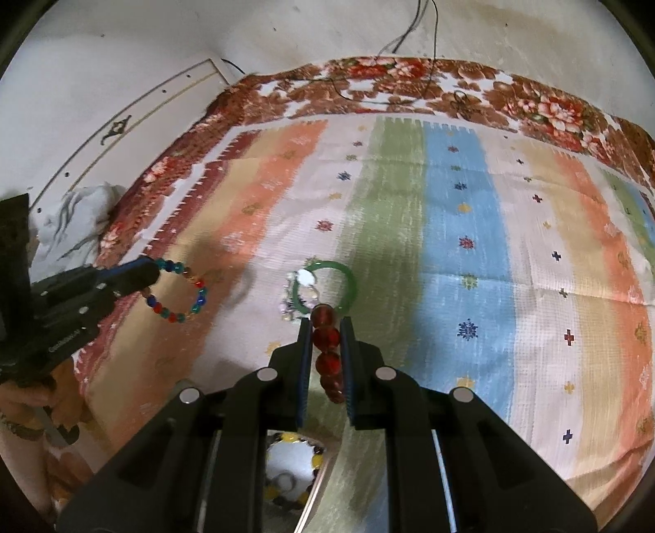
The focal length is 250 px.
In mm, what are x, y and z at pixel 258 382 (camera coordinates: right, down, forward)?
(-21, 36, 70)

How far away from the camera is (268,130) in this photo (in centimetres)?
57.9

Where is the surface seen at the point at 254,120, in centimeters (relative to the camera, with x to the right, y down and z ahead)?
(-21.8, -43.4, 64.1)

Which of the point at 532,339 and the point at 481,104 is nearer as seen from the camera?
the point at 532,339

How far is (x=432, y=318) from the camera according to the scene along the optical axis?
242 mm

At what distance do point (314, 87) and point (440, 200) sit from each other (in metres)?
0.625

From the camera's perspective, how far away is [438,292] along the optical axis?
25.7 cm

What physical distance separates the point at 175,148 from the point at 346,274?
741 mm

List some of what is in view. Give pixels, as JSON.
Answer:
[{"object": "red bead bracelet", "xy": [327, 357]}, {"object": "yellow-and-dark bead bracelet", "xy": [293, 471]}, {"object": "clear crystal bracelet", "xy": [296, 297]}, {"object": "green bangle", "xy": [325, 287]}]

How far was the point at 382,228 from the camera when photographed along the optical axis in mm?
325

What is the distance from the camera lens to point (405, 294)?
0.265 m

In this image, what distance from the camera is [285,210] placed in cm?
37.6

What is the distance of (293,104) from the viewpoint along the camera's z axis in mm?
652

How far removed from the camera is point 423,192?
0.348 meters

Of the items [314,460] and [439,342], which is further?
[439,342]

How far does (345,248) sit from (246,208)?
192 mm

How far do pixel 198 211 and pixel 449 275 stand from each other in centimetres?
44.0

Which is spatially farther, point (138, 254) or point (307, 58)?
point (307, 58)
